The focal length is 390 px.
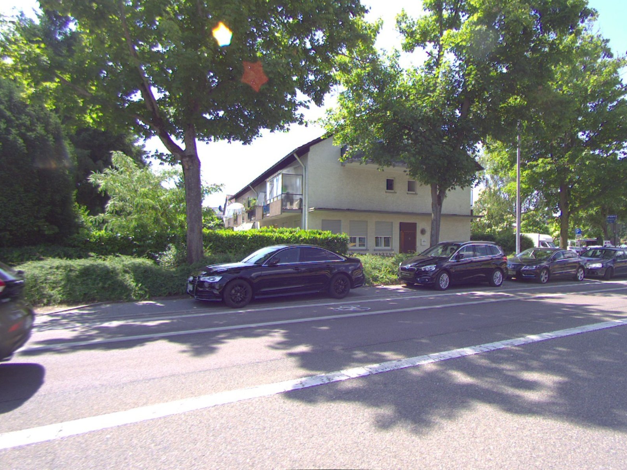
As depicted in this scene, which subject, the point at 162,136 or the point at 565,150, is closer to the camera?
the point at 162,136

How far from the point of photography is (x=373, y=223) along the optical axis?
79.7ft

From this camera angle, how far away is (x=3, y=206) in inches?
483

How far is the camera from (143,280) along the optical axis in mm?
10669

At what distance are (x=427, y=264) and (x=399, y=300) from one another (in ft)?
11.0

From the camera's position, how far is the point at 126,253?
1424 cm

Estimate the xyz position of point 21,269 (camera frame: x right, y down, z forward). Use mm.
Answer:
(-2797, 319, 3853)

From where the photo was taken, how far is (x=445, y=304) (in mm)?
8841

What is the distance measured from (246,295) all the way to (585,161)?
56.9 ft

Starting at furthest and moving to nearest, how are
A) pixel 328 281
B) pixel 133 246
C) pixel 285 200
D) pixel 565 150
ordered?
pixel 285 200 → pixel 565 150 → pixel 133 246 → pixel 328 281

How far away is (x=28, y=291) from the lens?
380 centimetres

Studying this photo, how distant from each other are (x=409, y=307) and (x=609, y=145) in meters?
22.6

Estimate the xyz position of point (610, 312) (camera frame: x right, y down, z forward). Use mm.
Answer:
(6141, 1542, 7670)

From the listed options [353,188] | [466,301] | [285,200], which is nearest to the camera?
[466,301]

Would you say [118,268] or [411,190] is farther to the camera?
[411,190]

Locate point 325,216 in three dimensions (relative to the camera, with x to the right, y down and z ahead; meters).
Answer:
(0.77, -1.07, 23.11)

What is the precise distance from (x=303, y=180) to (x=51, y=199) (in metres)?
12.6

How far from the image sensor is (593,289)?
39.2 ft

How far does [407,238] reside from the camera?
25.0 meters

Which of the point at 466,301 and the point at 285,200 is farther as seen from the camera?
the point at 285,200

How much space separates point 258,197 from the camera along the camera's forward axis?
31.8 meters

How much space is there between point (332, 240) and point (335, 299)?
8360 mm

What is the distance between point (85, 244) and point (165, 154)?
4243 millimetres
